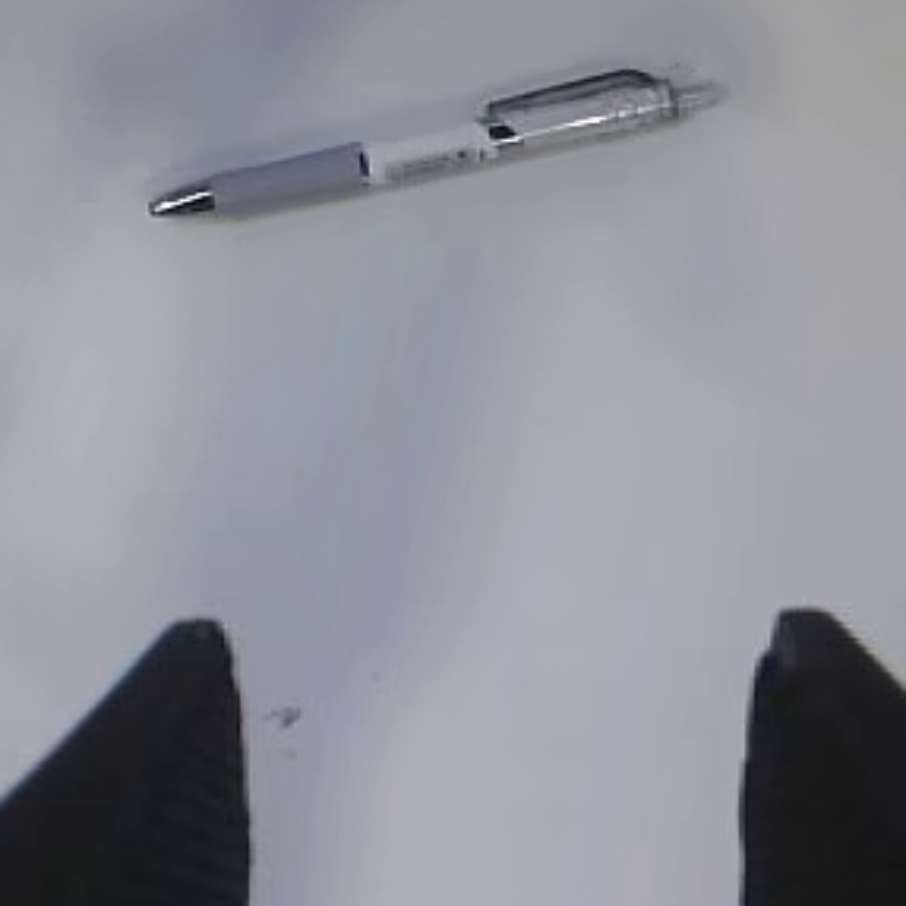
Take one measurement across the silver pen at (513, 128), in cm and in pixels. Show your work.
True span ~ 14.9 cm
Edge pixels: (153, 213), (709, 82)
Span in pixels = sqrt((709 - 153)**2 + (213 - 82)**2) = 571 px
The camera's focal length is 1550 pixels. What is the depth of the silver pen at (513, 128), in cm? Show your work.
Depth = focal length * true span / span in pixels = 1550 * 14.9 / 571 = 40.4 cm
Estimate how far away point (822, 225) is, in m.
0.412
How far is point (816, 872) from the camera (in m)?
0.100
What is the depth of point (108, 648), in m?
0.383
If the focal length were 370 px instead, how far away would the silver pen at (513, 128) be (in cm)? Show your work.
Depth = focal length * true span / span in pixels = 370 * 14.9 / 571 = 9.7 cm
